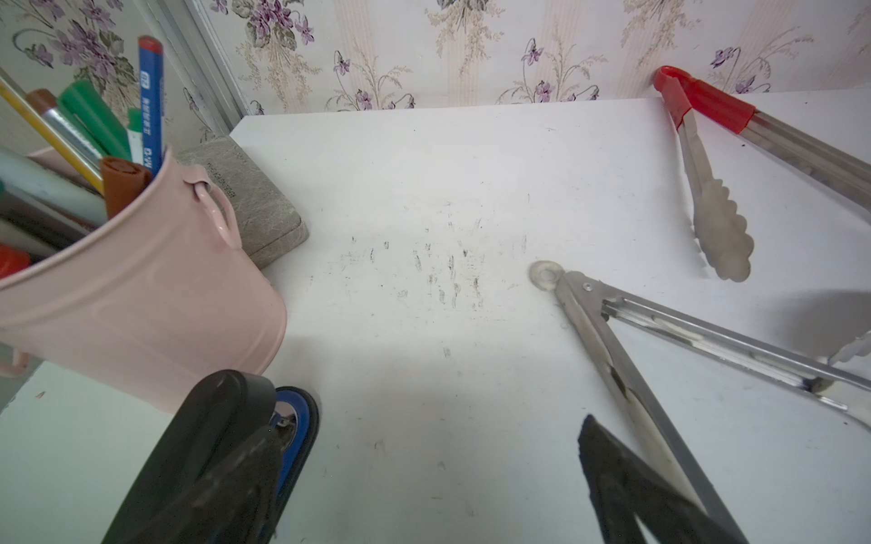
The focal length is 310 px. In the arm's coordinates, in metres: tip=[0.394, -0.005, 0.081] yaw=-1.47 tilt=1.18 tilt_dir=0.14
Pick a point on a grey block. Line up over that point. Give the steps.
Grey block: at (273, 229)
Going straight down, the gripper lands at: (444, 479)
Gap right in the picture ~ -0.120 m
Gap up in the picture ~ 0.145 m
Picture right, in the arm's axes = (cos(yaw), sin(yaw)) = (cos(-1.47), sin(-1.47)) = (0.101, -0.995)
Picture up, in the arm's axes = (-sin(yaw), cos(yaw)) = (0.995, 0.101)
Move = gap right * picture right + gap up * picture up = -0.120 * (0.101, -0.995) + 0.145 * (0.995, 0.101) = (0.132, 0.134) m
Target = tip + move = (0.394, -0.005) + (0.132, 0.134) = (0.526, 0.129) m
Distance to move = sqrt(0.132**2 + 0.134**2) = 0.188 m
Already lined up (within 0.02 m)? 0.188 >= 0.02, so no
